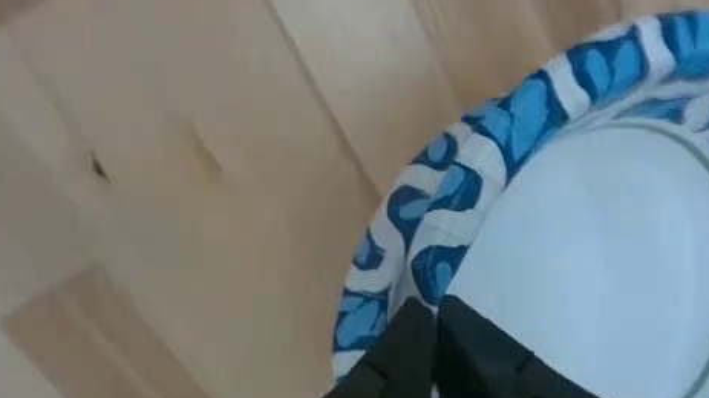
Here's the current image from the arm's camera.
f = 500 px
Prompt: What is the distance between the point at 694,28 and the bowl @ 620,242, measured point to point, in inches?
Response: It comes to 3.2 in.

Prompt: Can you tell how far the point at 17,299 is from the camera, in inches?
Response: It's roughly 6.5 in from the lens.

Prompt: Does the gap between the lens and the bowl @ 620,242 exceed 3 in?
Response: yes

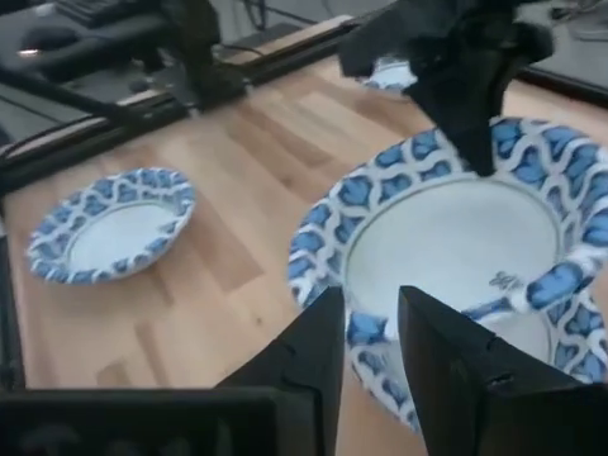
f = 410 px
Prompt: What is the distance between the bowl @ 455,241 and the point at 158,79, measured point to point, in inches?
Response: It comes to 28.5 in.

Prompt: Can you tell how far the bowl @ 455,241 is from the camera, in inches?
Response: It's roughly 10.1 in from the lens.

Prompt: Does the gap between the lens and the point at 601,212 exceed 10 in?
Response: no

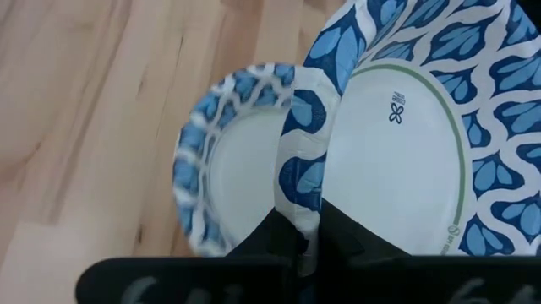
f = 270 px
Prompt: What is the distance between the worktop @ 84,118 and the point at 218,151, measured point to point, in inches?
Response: It comes to 3.9 in.

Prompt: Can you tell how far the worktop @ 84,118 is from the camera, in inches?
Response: It's roughly 7.9 in from the lens.

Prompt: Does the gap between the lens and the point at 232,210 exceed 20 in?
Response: no

